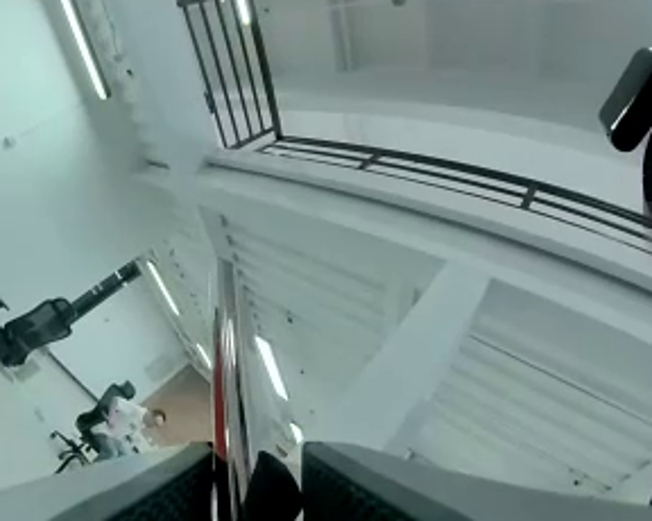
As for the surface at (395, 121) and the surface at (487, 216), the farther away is the surface at (395, 121).
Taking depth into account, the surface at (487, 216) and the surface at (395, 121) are 9.0 feet apart.
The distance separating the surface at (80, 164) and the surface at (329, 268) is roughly 9.7 feet.
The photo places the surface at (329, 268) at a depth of 9.2 feet.
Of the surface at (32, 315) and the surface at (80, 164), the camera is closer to the surface at (32, 315).
